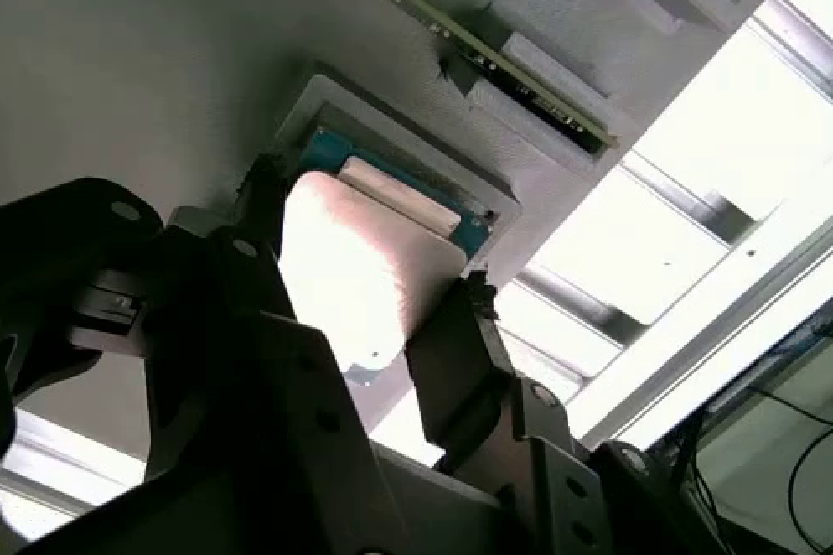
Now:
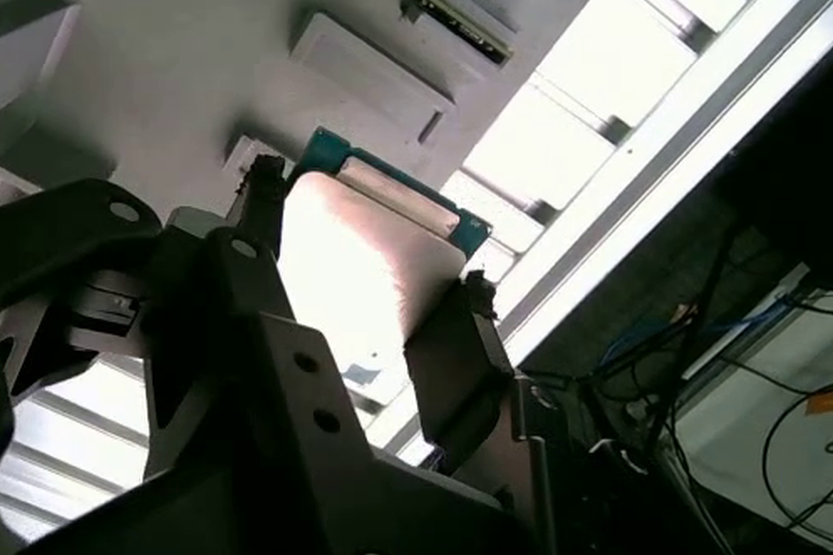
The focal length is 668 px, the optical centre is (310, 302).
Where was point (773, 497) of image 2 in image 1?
[799, 530]
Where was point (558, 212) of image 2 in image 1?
[644, 327]
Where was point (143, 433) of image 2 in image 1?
out of view
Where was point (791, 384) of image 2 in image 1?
[820, 415]
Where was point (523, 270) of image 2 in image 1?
[595, 397]
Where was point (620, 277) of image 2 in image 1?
hidden
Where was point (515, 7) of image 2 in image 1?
[607, 61]
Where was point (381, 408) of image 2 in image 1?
hidden
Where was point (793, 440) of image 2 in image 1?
[821, 471]
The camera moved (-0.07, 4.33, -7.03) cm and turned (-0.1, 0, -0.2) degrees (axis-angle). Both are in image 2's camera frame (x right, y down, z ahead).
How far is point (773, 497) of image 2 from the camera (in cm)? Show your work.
In image 1: (799, 530)
Lens distortion: too large to triangulate
Estimated depth ≈ 135.3 cm
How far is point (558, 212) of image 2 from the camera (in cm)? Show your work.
In image 1: (644, 327)
Lens distortion: small
Corrected for the turn = (644, 327) rotated by (0.1, 0, 0.2) degrees = (644, 327)
Parallax in y = 327 - 212 = 115 px
Pixels from centre = 327 - 302 = 25 px
Depth = (focal length × move down - pixels from centre × move ahead) / parallax = (668 × 4.33 - 25 × (-7.03)) / 115 = (2892.44 - (-175.75)) / 115 = 3068.19 / 115 = 26.7 cm
